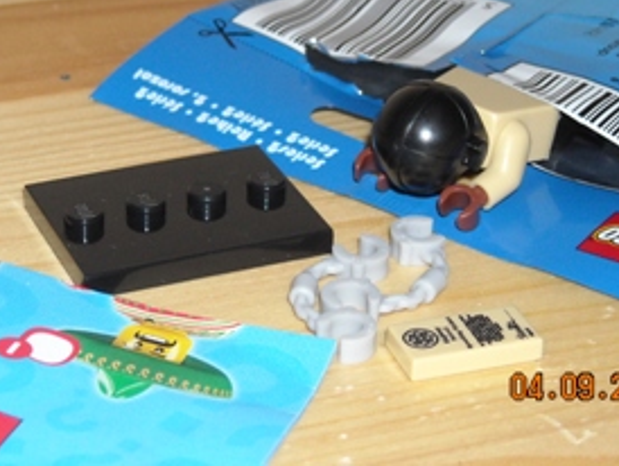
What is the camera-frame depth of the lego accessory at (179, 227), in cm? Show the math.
Opposite edges: (47, 243), (304, 198)
True size across the line of sight ≈ 3.2 cm
Size in pixels = √((304 - 47)² + (243 - 198)²) = 261 px
Focal length ≈ 2450 px
Distance = focal length · true size / size in pixels = 2450 · 3.2 / 261 = 30.0 cm
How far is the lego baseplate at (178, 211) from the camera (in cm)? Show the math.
Opposite edges: (49, 246), (308, 201)
True size across the line of sight ≈ 3.3 cm
Size in pixels = √((308 - 49)² + (246 - 201)²) = 263 px
Distance = focal length · true size / size in pixels = 2450 · 3.3 / 263 = 30.7 cm
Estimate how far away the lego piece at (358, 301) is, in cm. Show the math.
Opposite edges: (311, 331), (432, 221)
True size across the line of sight ≈ 1.9 cm
Size in pixels = √((432 - 311)² + (331 - 221)²) = 164 px
Distance = focal length · true size / size in pixels = 2450 · 1.9 / 164 = 28.4 cm
